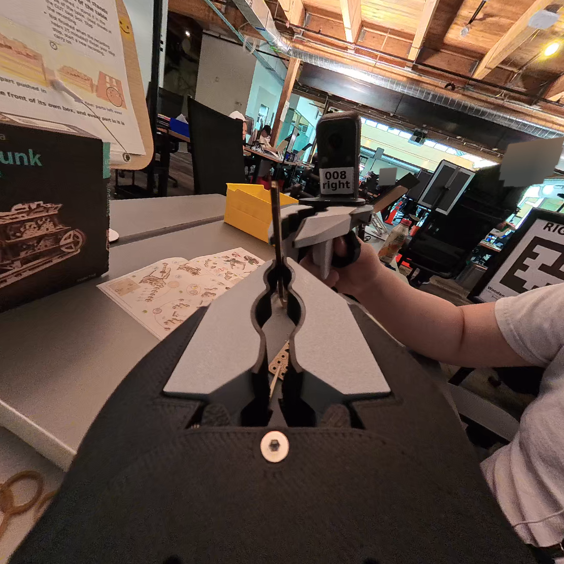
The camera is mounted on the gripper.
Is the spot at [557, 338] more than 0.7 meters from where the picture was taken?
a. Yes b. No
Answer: b
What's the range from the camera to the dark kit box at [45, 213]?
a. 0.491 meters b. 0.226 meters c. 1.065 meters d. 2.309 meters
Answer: b
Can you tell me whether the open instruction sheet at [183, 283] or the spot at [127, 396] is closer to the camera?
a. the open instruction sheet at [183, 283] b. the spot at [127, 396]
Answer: b
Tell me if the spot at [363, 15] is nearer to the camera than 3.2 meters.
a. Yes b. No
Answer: b
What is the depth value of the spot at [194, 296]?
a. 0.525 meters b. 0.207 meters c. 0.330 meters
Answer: c
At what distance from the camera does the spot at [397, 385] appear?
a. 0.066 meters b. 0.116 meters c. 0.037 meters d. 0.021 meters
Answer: a
